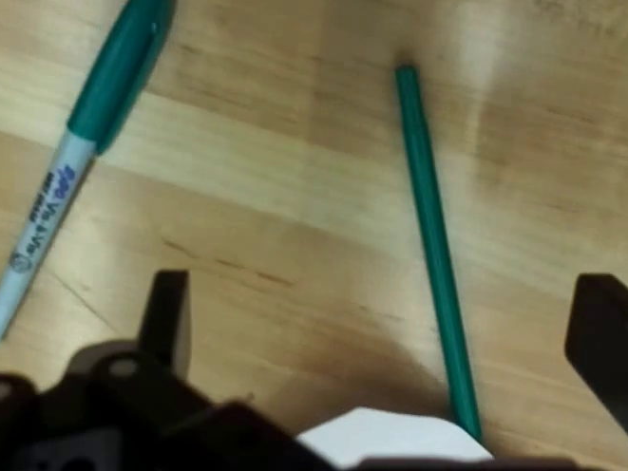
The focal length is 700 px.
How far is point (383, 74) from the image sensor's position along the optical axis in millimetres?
203

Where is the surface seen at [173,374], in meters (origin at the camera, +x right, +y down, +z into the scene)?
(-0.023, 0.023, 0.113)

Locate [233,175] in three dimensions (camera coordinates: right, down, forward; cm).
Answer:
(-2.6, -1.9, 21.7)

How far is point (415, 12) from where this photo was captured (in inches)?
7.71

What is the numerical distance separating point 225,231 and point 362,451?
0.092 m

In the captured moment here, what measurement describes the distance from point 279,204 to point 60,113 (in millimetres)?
75

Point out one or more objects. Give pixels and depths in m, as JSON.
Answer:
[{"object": "green-capped marker", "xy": [77, 157], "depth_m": 0.207}, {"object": "pale striped wooden counter", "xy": [253, 117], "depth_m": 0.210}, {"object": "white paper sheet", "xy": [395, 439], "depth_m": 0.244}]

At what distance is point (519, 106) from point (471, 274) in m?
0.055

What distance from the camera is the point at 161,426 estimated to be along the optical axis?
0.313 ft

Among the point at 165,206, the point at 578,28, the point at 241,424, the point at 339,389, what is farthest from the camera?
the point at 339,389

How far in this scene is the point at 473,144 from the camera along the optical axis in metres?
0.210

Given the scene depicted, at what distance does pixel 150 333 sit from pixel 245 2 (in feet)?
0.365

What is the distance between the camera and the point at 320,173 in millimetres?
216

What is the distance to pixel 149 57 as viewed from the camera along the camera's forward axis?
0.200 metres

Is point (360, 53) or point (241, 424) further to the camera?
point (360, 53)

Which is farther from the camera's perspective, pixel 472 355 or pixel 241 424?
pixel 472 355

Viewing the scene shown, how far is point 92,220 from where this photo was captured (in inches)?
8.90

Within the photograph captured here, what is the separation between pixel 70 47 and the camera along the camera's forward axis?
204 mm
